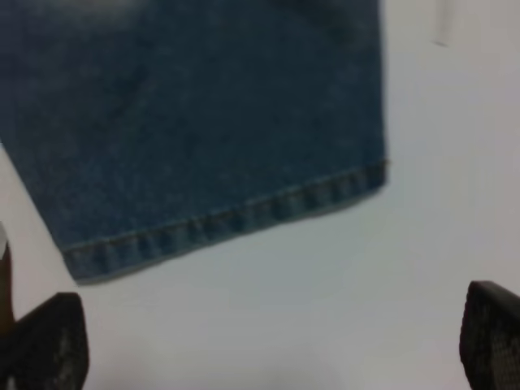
the denim hem located at (98, 260) approach depth from the jaw tips (millimetres): 121
